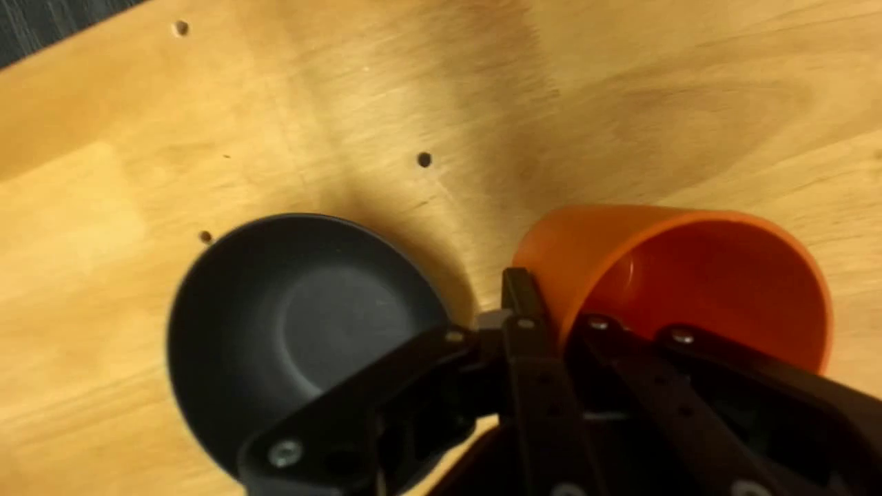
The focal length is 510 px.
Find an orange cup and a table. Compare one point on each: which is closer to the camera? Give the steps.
Orange cup: pixel (679, 278), depth ≈ 19.8 cm
Table: pixel (104, 226), depth ≈ 35.4 cm
Comparison: 19.8 < 35.4
Answer: orange cup
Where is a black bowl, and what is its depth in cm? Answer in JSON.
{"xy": [296, 324], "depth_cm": 33.9}
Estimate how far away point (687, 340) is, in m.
0.118
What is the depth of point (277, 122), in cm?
32.3
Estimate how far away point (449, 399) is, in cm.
12.0
